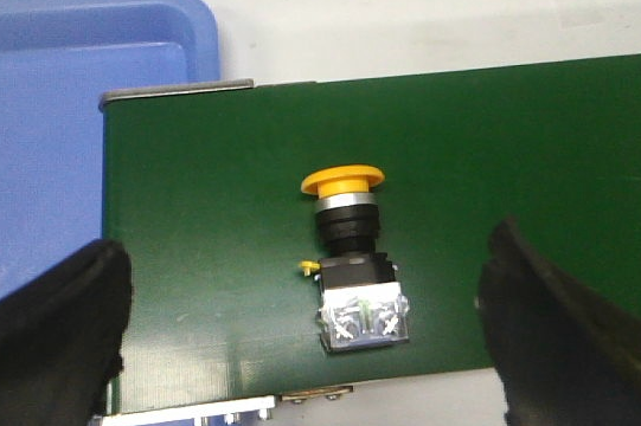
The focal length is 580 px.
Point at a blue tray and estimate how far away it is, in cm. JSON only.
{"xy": [25, 63], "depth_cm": 37.3}
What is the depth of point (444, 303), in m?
0.264
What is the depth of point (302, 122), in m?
0.295
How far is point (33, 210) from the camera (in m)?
0.340
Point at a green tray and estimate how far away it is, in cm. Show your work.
Position in the image: (576, 148)
Opposite edges: (388, 78), (414, 372)
Span in pixels = √((414 - 388)² + (372 - 78)²) = 295 px
Physical span ≈ 14.4 cm
Depth = focal length · physical span / span in pixels = 580 · 14.4 / 295 = 28.3 cm
